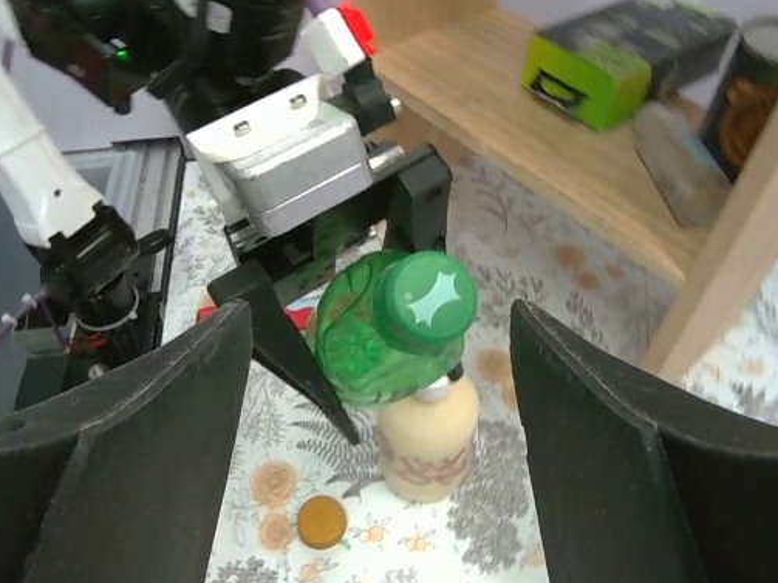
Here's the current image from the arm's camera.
Set the gripper width for the green cap: how wide is it, in cm? A rough figure will do. Spell it out.
Three centimetres.
What's the camera's distance to the green cap, in cm? A rough figure will do. Spell it out.
Eighteen centimetres.
What's the straight distance from the translucent green plastic bottle at column 393, row 316 over to the green cap at column 424, row 303, in cm? A rough figure will do. Spell it out.
One centimetre.
3 centimetres: is the translucent green plastic bottle wider than that? Answer yes or no.
Yes.
What distance separates the translucent green plastic bottle from the camera, in cm? A rough figure will do. Spell it out.
Eighteen centimetres.
